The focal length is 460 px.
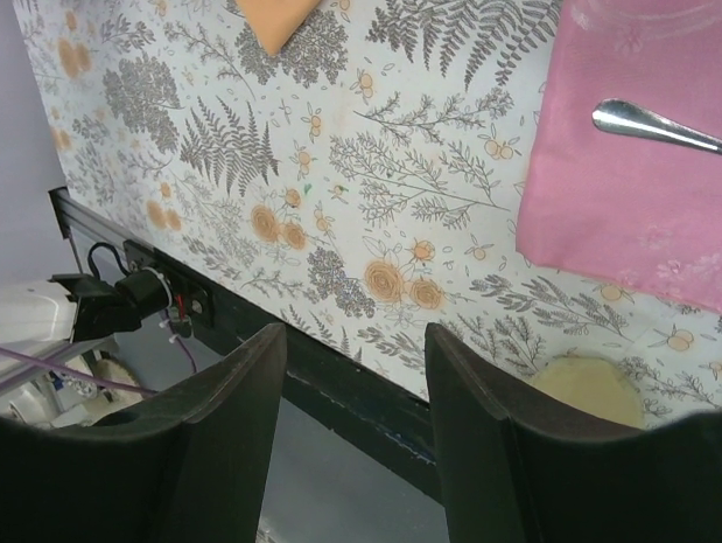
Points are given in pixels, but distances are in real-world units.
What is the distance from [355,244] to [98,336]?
0.372m

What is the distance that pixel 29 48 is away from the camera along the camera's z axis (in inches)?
24.59

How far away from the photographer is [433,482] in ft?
1.574

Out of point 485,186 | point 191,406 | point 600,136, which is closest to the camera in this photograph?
point 191,406

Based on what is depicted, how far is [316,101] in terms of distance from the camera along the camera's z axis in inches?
14.44

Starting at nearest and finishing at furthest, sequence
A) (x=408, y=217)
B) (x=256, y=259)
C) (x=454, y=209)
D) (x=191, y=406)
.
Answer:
(x=191, y=406) < (x=454, y=209) < (x=408, y=217) < (x=256, y=259)

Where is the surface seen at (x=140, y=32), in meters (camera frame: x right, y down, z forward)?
(-0.226, -0.245, 0.465)

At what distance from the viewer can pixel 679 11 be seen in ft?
0.693

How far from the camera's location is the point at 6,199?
2.384 ft

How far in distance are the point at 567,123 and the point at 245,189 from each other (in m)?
0.313

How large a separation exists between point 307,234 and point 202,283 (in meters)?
0.232

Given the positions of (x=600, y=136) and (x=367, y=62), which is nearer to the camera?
(x=600, y=136)

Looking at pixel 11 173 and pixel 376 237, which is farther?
pixel 11 173

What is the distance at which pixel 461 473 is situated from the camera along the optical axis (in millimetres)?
96

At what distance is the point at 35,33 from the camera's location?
1.959 feet

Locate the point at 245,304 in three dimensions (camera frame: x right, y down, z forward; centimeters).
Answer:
(-14.1, 4.0, 55.7)

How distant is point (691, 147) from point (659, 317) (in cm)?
10.3

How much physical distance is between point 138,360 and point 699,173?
0.915m

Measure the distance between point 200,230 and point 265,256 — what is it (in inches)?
4.45

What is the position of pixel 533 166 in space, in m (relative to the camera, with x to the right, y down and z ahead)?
(0.105, -0.064, 0.280)

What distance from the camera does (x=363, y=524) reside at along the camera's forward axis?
61.1 centimetres

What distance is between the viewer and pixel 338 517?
0.646m

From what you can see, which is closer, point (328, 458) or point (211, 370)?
point (211, 370)
